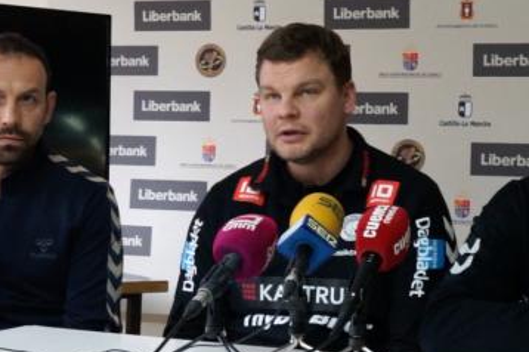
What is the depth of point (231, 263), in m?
1.848
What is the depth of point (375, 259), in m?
1.812
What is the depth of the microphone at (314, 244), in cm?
182.4
